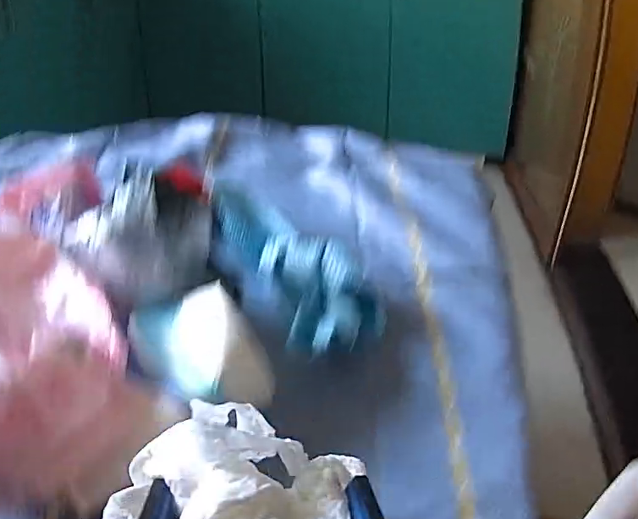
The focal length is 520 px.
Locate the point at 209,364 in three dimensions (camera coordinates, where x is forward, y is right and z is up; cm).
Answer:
(18.1, -3.9, -3.7)

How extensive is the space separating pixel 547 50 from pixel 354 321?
4.750 ft

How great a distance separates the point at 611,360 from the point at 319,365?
97.5 cm

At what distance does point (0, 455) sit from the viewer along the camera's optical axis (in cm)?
13.7

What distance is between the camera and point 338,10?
1574mm

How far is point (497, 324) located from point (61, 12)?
1.384 m

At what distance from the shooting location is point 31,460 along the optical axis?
14.0 centimetres

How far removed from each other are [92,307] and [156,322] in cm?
3.7

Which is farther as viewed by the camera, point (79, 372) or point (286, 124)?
point (286, 124)

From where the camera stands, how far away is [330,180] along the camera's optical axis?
0.410m

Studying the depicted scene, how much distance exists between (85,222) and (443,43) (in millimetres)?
1624

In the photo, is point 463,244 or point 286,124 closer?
point 463,244

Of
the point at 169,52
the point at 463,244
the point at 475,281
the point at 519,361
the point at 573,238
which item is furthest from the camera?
the point at 169,52

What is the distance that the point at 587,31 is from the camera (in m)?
1.058

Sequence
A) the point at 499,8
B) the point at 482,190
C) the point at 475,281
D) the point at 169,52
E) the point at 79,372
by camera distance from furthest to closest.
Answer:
the point at 169,52, the point at 499,8, the point at 482,190, the point at 475,281, the point at 79,372

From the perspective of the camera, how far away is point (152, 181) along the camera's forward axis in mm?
216

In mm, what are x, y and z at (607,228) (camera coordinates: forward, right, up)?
(1499, 928, 140)

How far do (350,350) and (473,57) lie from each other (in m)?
1.617

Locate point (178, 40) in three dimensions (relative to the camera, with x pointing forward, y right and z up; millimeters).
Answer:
(1663, -461, 782)

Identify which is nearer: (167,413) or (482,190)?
(167,413)

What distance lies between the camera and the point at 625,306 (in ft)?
3.753

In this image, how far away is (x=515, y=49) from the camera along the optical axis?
1.562 metres

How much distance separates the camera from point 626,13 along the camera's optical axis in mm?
1005
